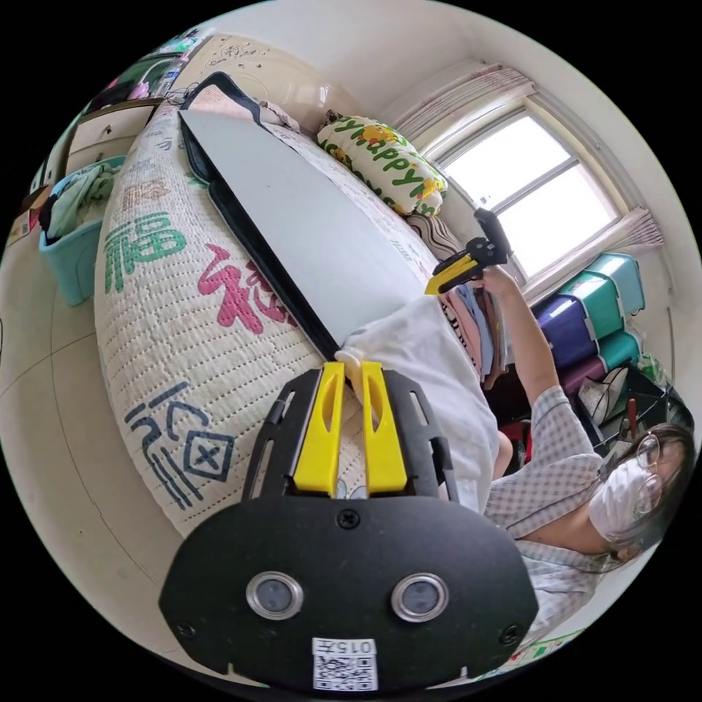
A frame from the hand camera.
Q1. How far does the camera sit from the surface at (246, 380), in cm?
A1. About 15cm.

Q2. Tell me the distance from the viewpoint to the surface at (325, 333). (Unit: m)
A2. About 0.22m from the camera.

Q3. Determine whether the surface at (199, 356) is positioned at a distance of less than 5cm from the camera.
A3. No

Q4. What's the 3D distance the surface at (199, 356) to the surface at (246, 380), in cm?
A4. I get 4cm.

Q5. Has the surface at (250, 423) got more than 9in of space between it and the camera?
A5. No

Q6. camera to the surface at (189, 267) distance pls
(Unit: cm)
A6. Looks like 15cm.

